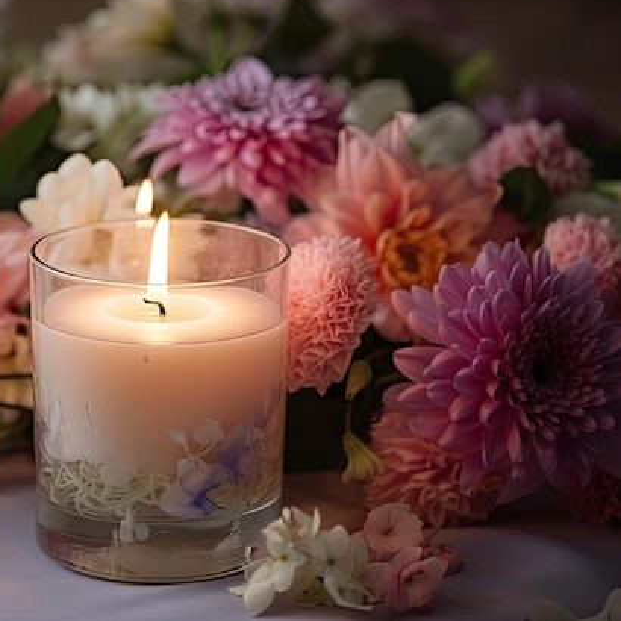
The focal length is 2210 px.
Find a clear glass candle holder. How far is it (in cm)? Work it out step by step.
Position in the image: (156, 397)
Endpoints: (153, 582), (171, 221)
Size in pixels = sqrt((171 - 153)^2 + (582 - 221)^2) = 361 px
Physical size ≈ 11.0 cm
Distance from the camera = focal length * physical size / size in pixels = 2210 * 11.0 / 361 = 67.3 cm
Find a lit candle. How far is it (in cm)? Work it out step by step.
Position in the image: (153, 367)
Endpoints: (38, 394), (283, 337)
Size in pixels = sqrt((283 - 38)^2 + (394 - 337)^2) = 252 px
Physical size ≈ 7.6 cm
Distance from the camera = focal length * physical size / size in pixels = 2210 * 7.6 / 252 = 66.7 cm
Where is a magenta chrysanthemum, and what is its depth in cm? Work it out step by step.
Position in the image: (246, 137)
Endpoints: (135, 146), (340, 127)
Size in pixels = sqrt((340 - 135)^2 + (146 - 127)^2) = 206 px
Physical size ≈ 6.9 cm
Distance from the camera = focal length * physical size / size in pixels = 2210 * 6.9 / 206 = 74.0 cm
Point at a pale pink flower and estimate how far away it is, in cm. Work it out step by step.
Position in the image: (396, 214)
Endpoints: (338, 162), (468, 259)
Size in pixels = sqrt((468 - 338)^2 + (259 - 162)^2) = 162 px
Physical size ≈ 5.4 cm
Distance from the camera = focal length * physical size / size in pixels = 2210 * 5.4 / 162 = 73.7 cm
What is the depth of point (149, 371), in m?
0.664
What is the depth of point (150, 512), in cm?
67.2
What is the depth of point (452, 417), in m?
0.682
